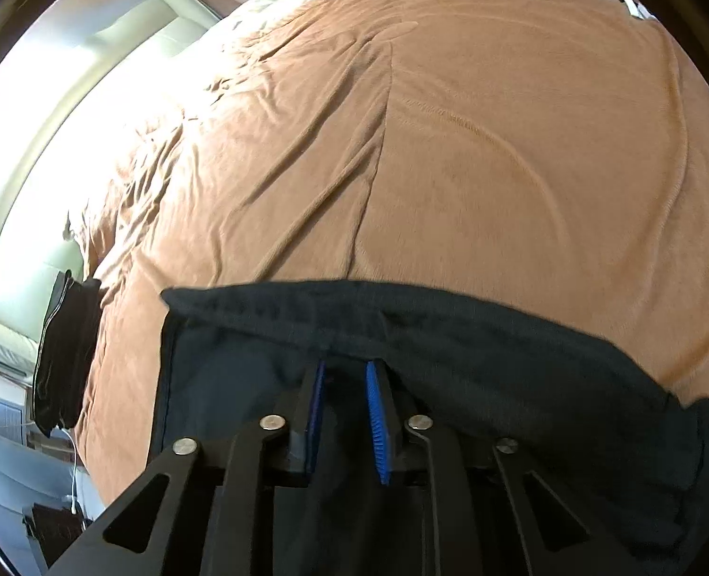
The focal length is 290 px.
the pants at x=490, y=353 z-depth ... 9.5cm.
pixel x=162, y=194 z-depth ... 38.6cm.
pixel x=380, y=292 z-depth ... 12.5cm.
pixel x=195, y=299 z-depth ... 15.8cm.
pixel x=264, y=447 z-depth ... 6.4cm.
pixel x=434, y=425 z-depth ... 7.2cm.
